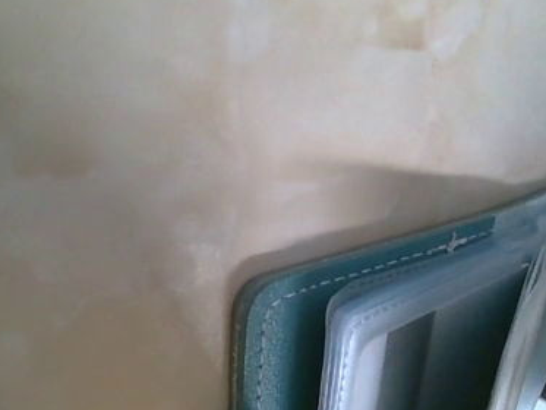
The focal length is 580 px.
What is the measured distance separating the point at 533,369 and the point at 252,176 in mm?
100

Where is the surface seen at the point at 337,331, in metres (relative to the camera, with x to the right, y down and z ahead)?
(0.010, 0.020, 0.089)

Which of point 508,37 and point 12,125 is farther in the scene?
point 508,37

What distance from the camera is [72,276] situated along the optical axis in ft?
0.213

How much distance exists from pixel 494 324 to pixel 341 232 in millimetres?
52

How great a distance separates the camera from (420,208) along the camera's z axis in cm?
10.6

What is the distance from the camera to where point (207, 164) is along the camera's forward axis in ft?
0.240

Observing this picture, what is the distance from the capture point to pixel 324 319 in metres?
0.091

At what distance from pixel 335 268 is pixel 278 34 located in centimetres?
3.7

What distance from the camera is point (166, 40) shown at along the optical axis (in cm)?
6.5

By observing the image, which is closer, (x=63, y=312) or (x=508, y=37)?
(x=63, y=312)

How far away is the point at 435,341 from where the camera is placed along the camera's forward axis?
0.110 m

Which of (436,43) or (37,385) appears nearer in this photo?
(37,385)

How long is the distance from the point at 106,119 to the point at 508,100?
0.082 metres

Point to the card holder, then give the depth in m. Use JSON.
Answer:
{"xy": [281, 338], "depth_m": 0.086}

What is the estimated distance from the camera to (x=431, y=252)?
0.107m

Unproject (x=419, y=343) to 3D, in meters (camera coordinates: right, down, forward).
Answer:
(0.027, 0.025, 0.106)

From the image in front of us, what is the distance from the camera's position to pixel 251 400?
0.285 feet
